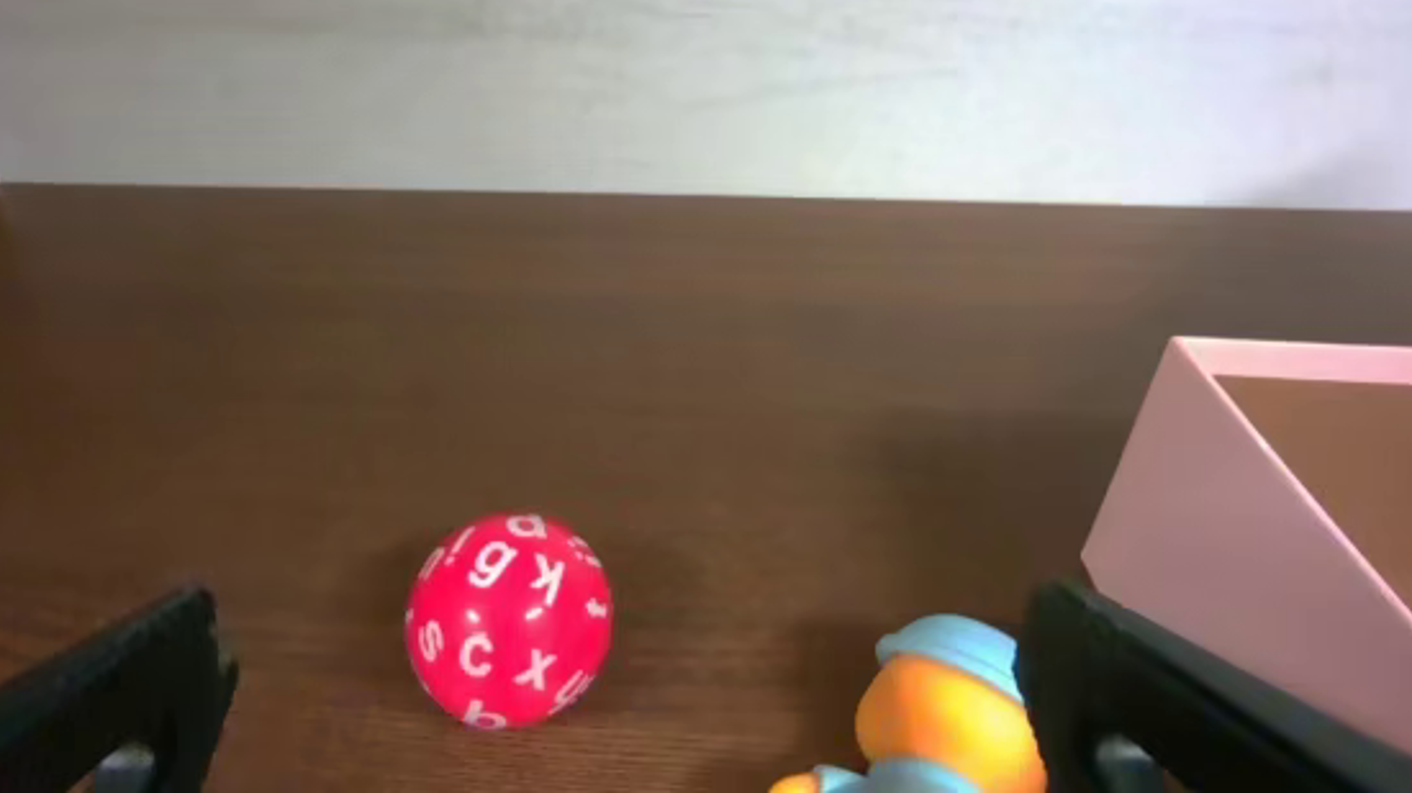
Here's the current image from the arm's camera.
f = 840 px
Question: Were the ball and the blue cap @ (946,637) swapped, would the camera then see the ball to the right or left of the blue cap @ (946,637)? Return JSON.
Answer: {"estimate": "right"}

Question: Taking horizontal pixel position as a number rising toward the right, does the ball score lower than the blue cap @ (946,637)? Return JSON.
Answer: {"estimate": "yes"}

